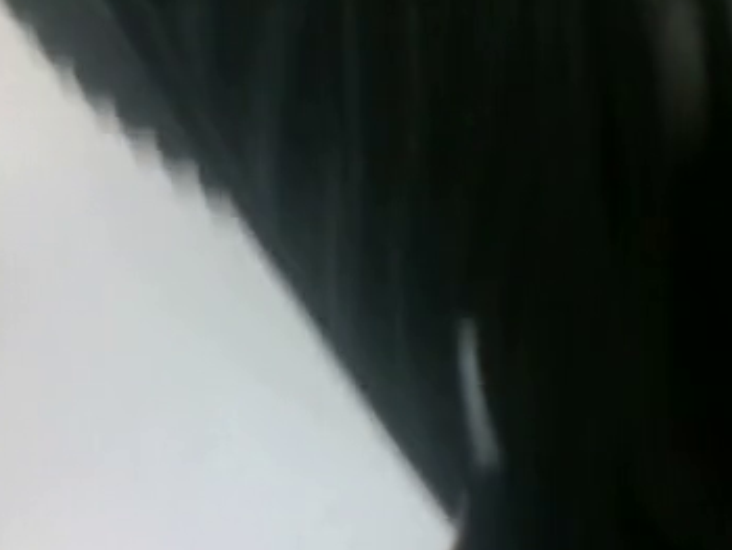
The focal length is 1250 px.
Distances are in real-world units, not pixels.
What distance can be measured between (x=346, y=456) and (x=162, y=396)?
67mm

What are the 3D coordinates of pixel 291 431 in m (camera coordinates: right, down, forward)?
(-0.025, 0.053, 0.422)

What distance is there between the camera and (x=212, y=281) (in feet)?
1.459

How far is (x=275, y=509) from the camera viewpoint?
0.413 m

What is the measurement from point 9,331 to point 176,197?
0.075 metres

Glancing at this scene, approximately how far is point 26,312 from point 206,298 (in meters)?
0.063

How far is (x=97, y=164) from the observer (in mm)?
466

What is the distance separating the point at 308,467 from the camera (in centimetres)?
41.7

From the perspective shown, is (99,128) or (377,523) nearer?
(377,523)

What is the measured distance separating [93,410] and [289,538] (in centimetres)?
8.2

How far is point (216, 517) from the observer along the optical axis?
16.26 inches

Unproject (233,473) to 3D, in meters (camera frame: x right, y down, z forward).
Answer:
(-0.044, 0.066, 0.418)

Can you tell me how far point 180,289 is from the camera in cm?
44.5

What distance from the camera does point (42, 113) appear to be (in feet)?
1.559

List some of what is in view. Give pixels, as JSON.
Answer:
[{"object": "dark shoe", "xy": [615, 339]}]

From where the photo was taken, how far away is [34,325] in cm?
44.3
